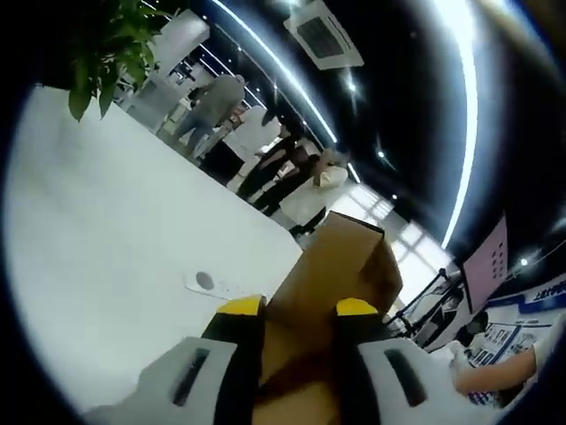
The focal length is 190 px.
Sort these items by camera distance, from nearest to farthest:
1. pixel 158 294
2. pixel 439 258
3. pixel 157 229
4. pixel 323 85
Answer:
pixel 158 294
pixel 157 229
pixel 323 85
pixel 439 258

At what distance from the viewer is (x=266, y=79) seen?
4088 mm

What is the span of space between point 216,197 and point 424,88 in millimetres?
2759

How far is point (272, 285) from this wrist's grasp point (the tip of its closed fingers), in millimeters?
399

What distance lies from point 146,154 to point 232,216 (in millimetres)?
378

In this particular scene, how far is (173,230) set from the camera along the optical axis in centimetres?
33.0

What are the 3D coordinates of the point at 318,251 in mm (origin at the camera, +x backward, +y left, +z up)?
(-110, -15, -21)

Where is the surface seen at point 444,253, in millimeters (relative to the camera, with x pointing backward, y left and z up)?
(-3568, -3859, -970)

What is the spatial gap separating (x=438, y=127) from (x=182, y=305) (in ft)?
10.519

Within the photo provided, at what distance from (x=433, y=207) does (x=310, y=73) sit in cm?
390.6

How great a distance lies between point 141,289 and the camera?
17.7 cm

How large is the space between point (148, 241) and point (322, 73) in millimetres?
3758

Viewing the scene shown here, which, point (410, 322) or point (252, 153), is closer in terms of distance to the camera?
point (410, 322)

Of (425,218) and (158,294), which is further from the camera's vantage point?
(425,218)

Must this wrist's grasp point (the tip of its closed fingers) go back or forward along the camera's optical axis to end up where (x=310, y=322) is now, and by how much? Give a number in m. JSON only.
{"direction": "back", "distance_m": 0.037}

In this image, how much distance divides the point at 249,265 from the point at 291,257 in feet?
1.159

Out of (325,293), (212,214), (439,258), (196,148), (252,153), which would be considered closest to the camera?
(325,293)

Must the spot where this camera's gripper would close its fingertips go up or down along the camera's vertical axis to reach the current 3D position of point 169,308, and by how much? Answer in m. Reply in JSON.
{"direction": "down", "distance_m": 0.079}

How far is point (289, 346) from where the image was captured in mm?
84

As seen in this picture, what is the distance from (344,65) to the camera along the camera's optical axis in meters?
1.675

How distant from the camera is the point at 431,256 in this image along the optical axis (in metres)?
3.758

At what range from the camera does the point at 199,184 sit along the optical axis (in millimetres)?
615

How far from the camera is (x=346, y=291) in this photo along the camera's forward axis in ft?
0.300

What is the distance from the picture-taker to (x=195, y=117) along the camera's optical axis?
1.916 m

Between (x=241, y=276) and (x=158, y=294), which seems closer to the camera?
(x=158, y=294)

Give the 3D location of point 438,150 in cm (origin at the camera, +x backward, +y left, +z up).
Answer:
(-226.7, -238.6, 107.0)

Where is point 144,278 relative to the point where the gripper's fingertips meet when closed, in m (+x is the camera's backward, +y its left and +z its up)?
(-0.069, 0.212, -0.039)
